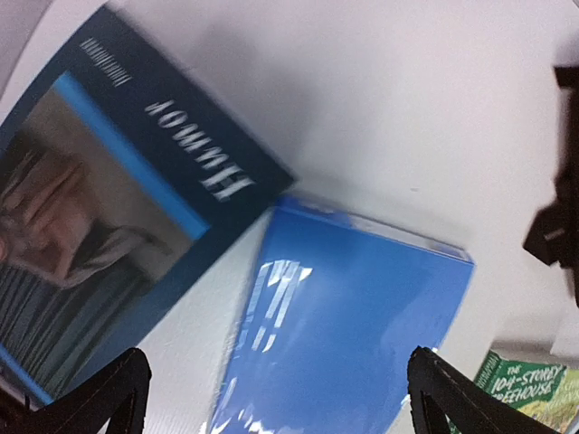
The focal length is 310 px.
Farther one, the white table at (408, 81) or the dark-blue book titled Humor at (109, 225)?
The white table
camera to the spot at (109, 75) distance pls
6.0 inches
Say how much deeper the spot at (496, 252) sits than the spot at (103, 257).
2.6 inches
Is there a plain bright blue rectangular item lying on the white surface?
Yes, a bright blue rectangular item is lying on the white surface.
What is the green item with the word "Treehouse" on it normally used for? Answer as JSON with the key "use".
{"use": "reading"}
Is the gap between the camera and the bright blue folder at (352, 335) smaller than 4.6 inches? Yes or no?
No
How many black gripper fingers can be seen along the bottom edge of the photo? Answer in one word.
Two
